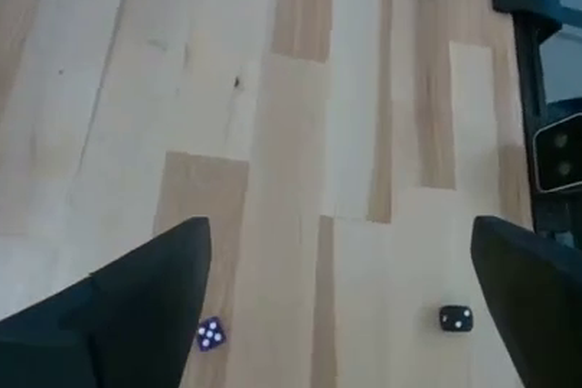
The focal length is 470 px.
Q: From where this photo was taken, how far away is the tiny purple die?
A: approximately 0.233m
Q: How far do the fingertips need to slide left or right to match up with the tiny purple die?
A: 0.058m to the left
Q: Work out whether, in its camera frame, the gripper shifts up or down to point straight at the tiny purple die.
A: down
